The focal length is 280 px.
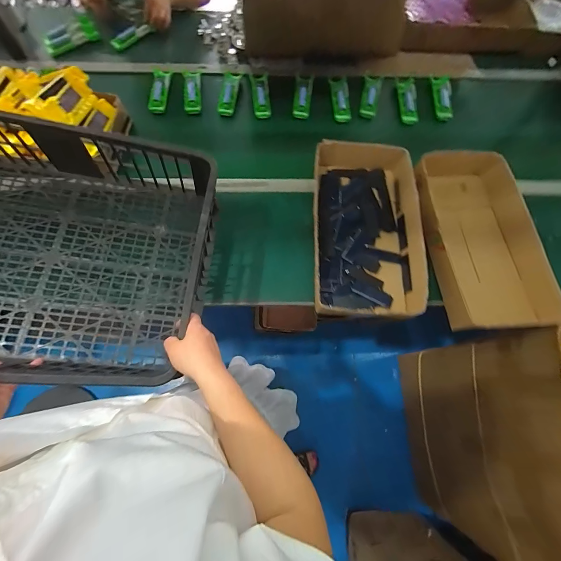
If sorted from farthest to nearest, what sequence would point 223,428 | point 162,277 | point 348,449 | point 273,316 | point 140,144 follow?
point 348,449, point 273,316, point 162,277, point 140,144, point 223,428

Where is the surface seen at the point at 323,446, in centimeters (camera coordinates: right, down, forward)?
(19.3, 74.2, 123.4)

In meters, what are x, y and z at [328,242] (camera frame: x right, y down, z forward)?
(0.115, -0.090, 0.655)

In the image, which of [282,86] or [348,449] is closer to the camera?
[282,86]

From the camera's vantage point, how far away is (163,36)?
3.091ft

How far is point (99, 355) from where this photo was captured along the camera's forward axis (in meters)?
0.506

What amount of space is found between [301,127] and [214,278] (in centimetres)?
53.9

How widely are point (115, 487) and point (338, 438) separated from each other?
127.8 centimetres

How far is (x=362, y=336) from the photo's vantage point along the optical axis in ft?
4.177

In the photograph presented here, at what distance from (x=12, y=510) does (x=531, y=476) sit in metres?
0.850

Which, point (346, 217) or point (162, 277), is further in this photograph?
point (346, 217)

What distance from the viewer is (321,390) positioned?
49.80 inches

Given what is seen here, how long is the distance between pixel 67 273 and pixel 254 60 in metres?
0.843

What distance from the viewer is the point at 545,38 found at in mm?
920

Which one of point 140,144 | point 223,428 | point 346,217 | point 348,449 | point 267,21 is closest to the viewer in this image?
point 223,428

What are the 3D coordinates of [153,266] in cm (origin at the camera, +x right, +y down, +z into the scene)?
(-26.0, -3.0, 56.7)

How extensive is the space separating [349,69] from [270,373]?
1091 millimetres

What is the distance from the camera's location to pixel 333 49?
879 mm

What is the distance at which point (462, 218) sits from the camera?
723 millimetres

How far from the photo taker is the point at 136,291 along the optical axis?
0.547 metres

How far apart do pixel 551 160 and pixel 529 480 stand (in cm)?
93.2

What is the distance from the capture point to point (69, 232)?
1.848ft

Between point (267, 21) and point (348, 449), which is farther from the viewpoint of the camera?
point (348, 449)
